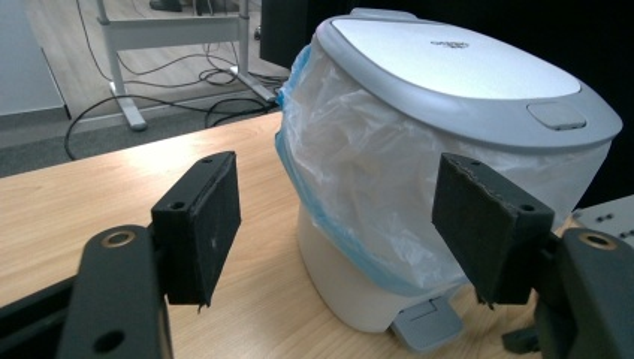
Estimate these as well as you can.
the closed lid located at (x=455, y=68) depth (from camera)	8.4 in.
further back: the bin located at (x=388, y=178) or the grey pedal located at (x=425, y=323)	The grey pedal.
the spot at (x=349, y=207) depth estimate	8.9 in.
the liner located at (x=352, y=171) z distance from camera	8.3 in.
depth margin the spot at (x=495, y=310) over the spot at (x=485, y=217)	11.4 in.
